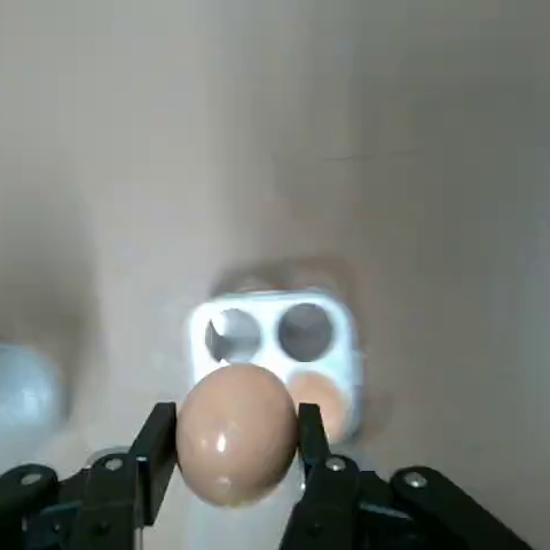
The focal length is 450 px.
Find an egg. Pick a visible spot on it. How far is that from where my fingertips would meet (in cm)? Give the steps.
Where the fingertips would meet: at (238, 425), depth ≈ 15.6 cm
Egg: at (235, 432), depth ≈ 13.6 cm
Forward = object depth - fingertip depth = 13.6 - 15.6 = -2.0 cm
Right of the fingertips ≈ 0.0 cm
Down from the fingertips ≈ -0.4 cm
Distance = √(forward² + right² + down²) = √((-2.0)² + 0.0² + (-0.4)²) = 2.0 cm
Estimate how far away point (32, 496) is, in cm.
9.7
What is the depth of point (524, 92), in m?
0.280
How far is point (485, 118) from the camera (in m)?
0.284
